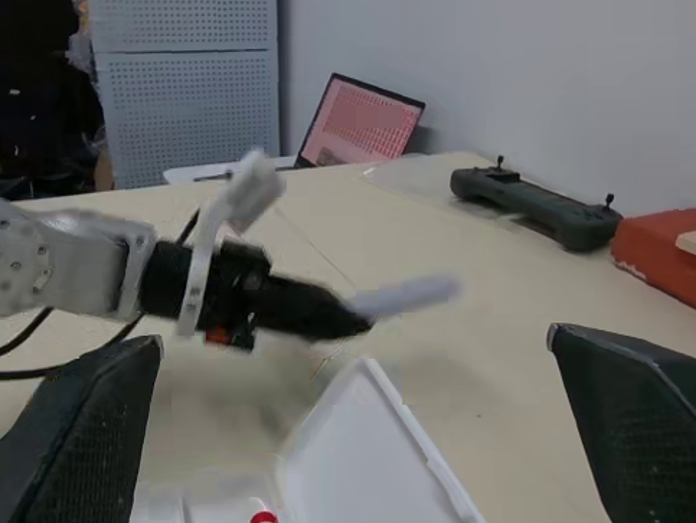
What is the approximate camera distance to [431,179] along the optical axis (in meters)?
0.86

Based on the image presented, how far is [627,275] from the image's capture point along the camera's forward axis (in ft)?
2.00

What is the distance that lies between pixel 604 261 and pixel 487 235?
0.13 metres

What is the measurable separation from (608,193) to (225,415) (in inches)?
22.35

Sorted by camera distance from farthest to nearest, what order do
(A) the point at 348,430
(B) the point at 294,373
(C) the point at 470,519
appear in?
(B) the point at 294,373 > (A) the point at 348,430 > (C) the point at 470,519

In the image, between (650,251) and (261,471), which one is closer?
(261,471)

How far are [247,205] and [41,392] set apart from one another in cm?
27.1

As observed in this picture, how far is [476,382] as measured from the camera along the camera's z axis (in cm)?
42.5

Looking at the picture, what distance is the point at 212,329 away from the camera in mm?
340

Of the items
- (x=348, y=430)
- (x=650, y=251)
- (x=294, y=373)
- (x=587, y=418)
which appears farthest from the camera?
(x=650, y=251)

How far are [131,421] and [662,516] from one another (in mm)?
74

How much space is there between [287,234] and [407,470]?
44.6 centimetres

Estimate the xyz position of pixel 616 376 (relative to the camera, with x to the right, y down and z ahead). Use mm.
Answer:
(39, 17, 85)

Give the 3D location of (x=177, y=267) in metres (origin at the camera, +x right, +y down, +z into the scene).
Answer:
(-0.098, 0.004, 0.324)

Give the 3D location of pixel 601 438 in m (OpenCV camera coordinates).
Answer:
(0.039, 0.027, 0.088)

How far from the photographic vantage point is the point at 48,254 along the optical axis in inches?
11.11

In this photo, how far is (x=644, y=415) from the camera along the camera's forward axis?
0.255 ft

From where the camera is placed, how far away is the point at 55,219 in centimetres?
29.4

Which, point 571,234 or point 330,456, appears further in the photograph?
point 571,234

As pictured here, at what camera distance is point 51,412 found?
0.07 meters

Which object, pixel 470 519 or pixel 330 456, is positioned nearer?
pixel 470 519

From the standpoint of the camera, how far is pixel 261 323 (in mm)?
349

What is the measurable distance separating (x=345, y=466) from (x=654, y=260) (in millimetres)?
458
